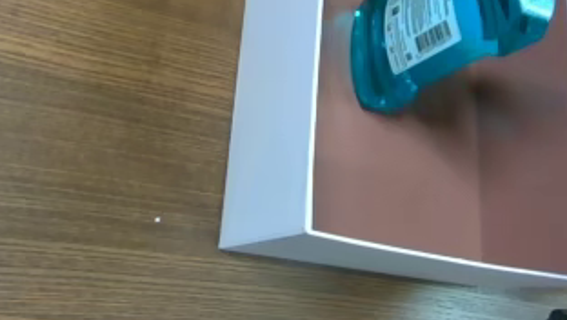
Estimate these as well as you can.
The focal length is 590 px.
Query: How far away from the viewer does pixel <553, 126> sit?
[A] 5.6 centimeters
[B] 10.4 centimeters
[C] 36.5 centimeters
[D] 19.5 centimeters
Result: [C] 36.5 centimeters
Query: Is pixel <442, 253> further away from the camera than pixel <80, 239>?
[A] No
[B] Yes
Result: [B] Yes
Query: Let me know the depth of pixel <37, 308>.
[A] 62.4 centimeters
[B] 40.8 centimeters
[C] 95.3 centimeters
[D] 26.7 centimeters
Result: [D] 26.7 centimeters
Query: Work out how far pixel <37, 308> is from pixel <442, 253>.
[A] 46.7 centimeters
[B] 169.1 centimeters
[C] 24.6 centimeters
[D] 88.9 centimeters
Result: [C] 24.6 centimeters
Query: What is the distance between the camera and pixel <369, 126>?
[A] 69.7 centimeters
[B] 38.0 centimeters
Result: [B] 38.0 centimeters
